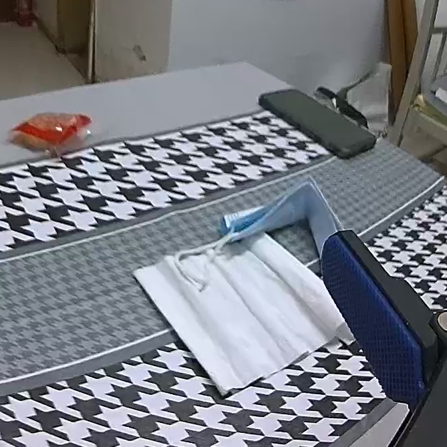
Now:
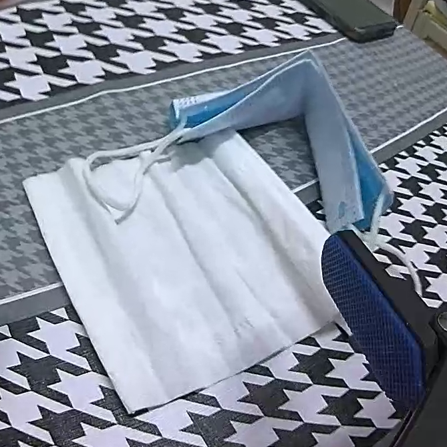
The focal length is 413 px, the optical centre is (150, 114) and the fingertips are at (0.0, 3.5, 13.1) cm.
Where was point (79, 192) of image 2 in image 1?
[173, 276]
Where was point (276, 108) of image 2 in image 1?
[289, 216]
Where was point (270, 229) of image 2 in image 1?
[292, 288]
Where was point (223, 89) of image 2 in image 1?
[253, 206]
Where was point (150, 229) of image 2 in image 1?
[219, 294]
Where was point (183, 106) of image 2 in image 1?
[230, 219]
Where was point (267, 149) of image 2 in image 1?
[285, 242]
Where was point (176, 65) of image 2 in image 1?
[218, 191]
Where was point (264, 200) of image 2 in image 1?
[287, 272]
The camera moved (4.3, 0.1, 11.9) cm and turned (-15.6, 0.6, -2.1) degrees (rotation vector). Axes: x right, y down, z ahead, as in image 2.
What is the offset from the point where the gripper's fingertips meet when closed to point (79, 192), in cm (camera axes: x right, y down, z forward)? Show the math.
Same point in image 1: (173, 276)
Lens distortion: noticeable, but triangulation still works here
Without the rotation = (173, 276) rotated by (15.6, -0.6, 2.1) degrees = (164, 157)
Parallax in x = 164 - 79 = 85 px
Pixels from centre = 164 - 150 = 14 px
Depth = (focal length * move right - pixels from centre * move ahead) / parallax = (413 * 4.3 - 14 * 11.9) / 85 = (1775.9 - 166.6) / 85 = 1609.3 / 85 = 18.9 cm
Right of the camera ~ -3.4 cm
Down from the camera ~ 3.6 cm
Offset = (right, down, depth) - fingertips = (-3.4, 3.6, 18.9) - (0.0, 3.5, 13.1) = (-3.4, 0.1, 5.8) cm
Between the fingers? no
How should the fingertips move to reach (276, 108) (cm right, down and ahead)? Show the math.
Same point in image 1: (289, 216)
Lens distortion: too large to triangulate
Depth ~ 22.0 cm
Right of the camera ~ 6.9 cm
Down from the camera ~ -0.3 cm
Offset = (right, down, depth) - fingertips = (6.9, -0.3, 22.0) - (0.0, 3.5, 13.1) = (6.9, -3.8, 8.9) cm
Between the fingers? no
